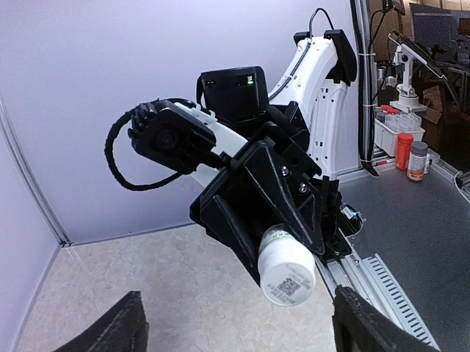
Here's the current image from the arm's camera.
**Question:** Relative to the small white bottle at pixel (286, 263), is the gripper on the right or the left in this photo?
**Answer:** left

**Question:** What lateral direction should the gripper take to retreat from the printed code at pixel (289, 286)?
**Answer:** left

